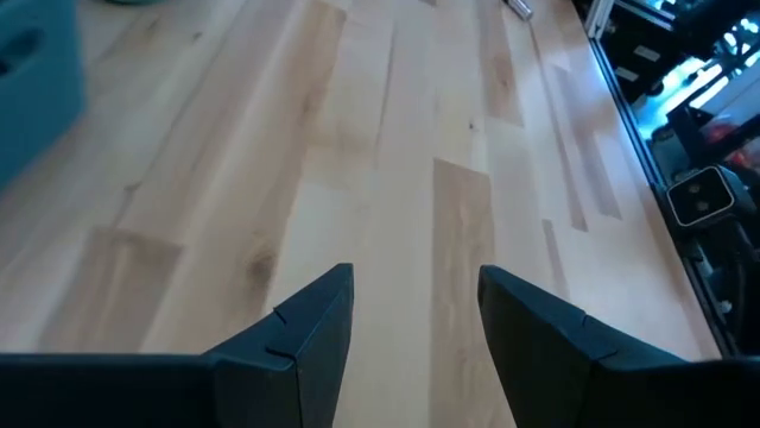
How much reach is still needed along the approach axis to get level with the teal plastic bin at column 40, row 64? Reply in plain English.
Counting only the direction the gripper points, the teal plastic bin at column 40, row 64 is ahead of the jaw tips by 0.067 m.
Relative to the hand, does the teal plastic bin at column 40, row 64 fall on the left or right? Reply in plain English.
To reach the teal plastic bin at column 40, row 64, the hand has to go left.
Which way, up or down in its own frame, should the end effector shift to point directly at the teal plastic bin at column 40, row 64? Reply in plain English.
In gripper coordinates, pointing straight at the teal plastic bin at column 40, row 64 requires the gripper to move up.
